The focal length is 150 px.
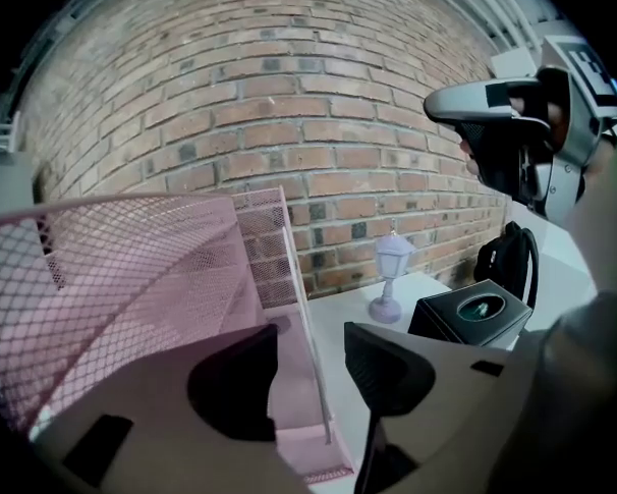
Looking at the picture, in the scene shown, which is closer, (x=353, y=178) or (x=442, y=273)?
(x=353, y=178)

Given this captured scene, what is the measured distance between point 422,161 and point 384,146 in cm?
13.8

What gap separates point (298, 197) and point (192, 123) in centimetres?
28.5

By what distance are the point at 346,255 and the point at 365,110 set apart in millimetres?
360

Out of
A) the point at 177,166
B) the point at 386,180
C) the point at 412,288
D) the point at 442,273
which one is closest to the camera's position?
the point at 177,166

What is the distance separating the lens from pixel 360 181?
1.091ft

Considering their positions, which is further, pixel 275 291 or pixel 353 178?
pixel 275 291

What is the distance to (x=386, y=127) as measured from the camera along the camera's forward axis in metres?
0.299

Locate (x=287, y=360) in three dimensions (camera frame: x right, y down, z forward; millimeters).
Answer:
(-40, 214, 250)

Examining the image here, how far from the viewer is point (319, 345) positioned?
0.275 metres

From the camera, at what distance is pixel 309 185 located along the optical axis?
31.5 cm

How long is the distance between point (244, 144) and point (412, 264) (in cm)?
56.7

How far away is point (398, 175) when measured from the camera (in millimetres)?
344

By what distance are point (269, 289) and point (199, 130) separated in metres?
0.395

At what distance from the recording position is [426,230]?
41.4 centimetres

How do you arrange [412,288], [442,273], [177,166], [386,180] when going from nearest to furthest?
[177,166], [386,180], [412,288], [442,273]

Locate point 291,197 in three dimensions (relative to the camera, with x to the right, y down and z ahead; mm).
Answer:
(-36, -106, 316)

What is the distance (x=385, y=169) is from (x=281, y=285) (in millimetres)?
388

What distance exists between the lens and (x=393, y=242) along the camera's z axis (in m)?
0.248

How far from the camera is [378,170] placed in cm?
33.1

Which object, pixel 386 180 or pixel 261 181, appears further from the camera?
pixel 386 180

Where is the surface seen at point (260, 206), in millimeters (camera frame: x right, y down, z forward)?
(-101, -85, 306)

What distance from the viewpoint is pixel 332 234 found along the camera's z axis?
0.359 meters
